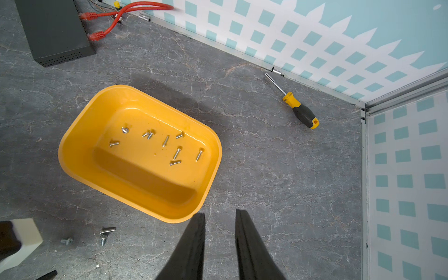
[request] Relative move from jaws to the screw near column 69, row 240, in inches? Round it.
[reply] 10 inches left / 7 inches down / 4 inches forward
